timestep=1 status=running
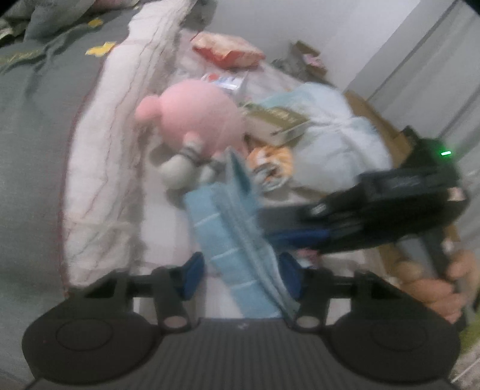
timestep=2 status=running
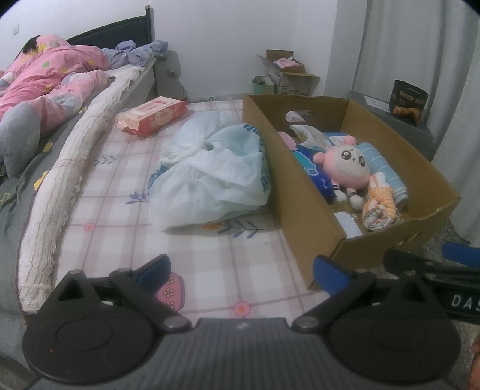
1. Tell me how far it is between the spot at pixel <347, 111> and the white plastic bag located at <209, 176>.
Approximately 17.4 inches.
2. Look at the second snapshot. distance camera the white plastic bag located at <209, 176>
It's roughly 11.7 inches from the lens.
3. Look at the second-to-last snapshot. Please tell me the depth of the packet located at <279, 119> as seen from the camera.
I'd say 10.0 inches.
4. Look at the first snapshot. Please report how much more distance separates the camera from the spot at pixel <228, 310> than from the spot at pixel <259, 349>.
The gap is 4.6 inches.
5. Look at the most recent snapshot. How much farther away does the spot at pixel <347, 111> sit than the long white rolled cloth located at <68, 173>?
Close to 6.6 inches.
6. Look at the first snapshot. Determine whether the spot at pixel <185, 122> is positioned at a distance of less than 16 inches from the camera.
Yes
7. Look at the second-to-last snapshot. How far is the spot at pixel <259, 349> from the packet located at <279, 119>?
Best guess: 9.9 inches.
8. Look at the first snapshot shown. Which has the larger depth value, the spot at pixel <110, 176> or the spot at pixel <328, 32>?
The spot at pixel <328, 32>, by depth.
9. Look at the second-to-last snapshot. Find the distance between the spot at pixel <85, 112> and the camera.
5.0 inches, roughly.
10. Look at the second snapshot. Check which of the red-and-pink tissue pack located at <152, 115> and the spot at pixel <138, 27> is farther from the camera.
The spot at pixel <138, 27>, by depth.
